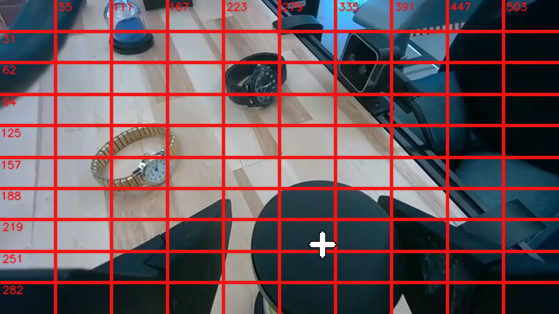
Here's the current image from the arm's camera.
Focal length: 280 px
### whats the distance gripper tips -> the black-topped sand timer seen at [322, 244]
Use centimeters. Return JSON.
{"estimate_cm": 3.1}

